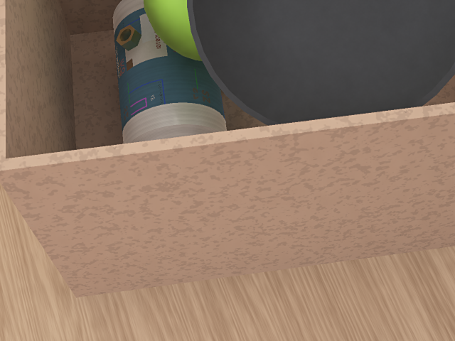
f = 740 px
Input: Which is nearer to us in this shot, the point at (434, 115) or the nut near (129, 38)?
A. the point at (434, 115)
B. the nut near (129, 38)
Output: A. the point at (434, 115)
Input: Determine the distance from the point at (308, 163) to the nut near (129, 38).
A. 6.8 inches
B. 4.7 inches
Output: A. 6.8 inches
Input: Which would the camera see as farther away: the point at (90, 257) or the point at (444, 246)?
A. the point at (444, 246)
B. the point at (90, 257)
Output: A. the point at (444, 246)
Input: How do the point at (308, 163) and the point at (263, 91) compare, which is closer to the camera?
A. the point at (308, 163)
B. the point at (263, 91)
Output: A. the point at (308, 163)
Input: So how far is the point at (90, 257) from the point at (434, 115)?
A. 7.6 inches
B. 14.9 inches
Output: A. 7.6 inches
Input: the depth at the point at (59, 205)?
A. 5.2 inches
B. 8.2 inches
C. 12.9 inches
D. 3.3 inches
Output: C. 12.9 inches
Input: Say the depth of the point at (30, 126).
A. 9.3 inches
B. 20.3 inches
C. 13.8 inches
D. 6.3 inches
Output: C. 13.8 inches
